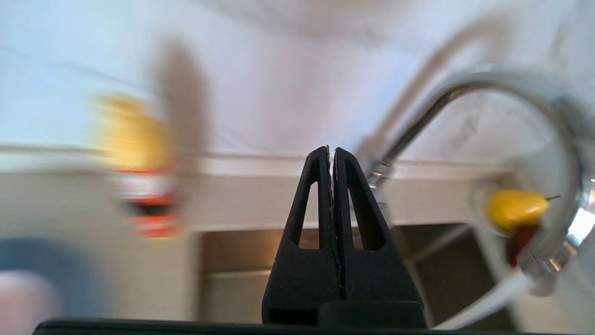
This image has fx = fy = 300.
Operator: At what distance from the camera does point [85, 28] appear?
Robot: 10.9 in
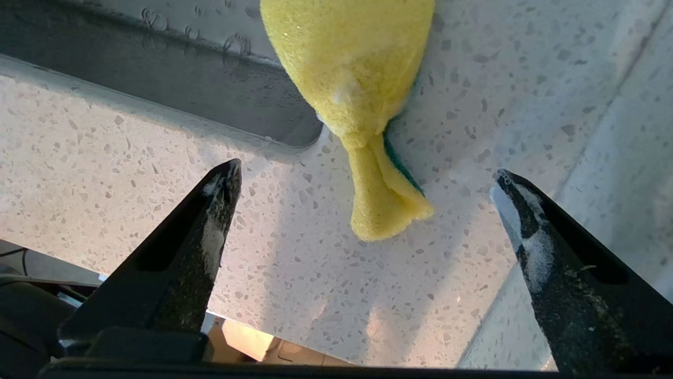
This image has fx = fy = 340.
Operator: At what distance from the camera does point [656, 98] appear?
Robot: 4.0 in
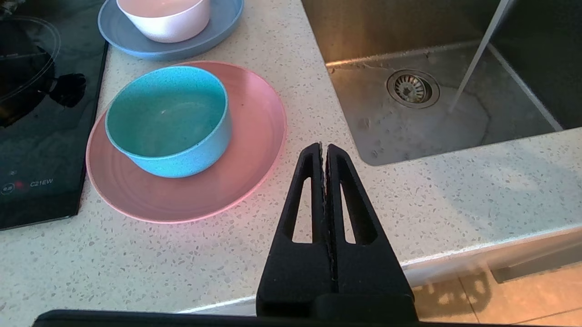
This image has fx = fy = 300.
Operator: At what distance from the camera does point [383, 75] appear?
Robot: 27.7 in
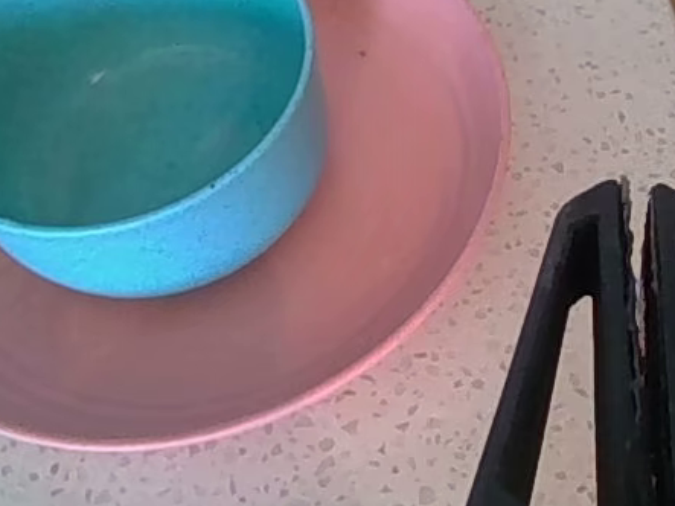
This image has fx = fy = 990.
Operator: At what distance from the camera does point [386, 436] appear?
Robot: 11.3 in
